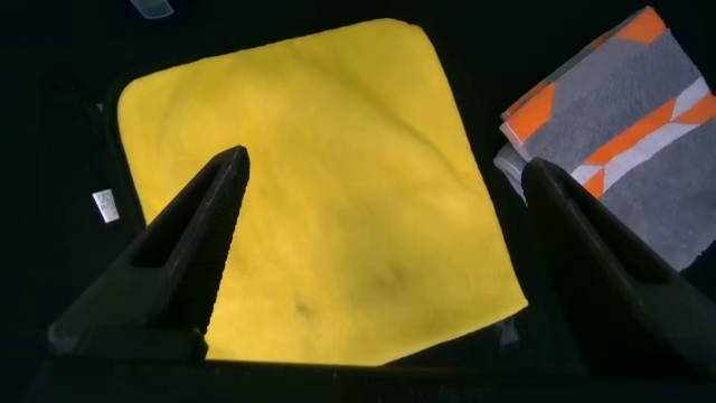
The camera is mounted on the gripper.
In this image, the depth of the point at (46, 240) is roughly 10.6 in.
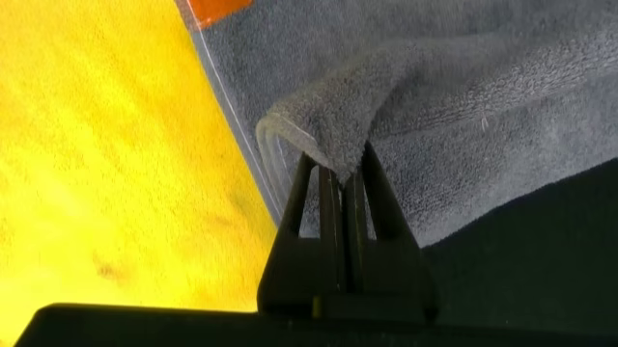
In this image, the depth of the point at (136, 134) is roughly 6.2 in.
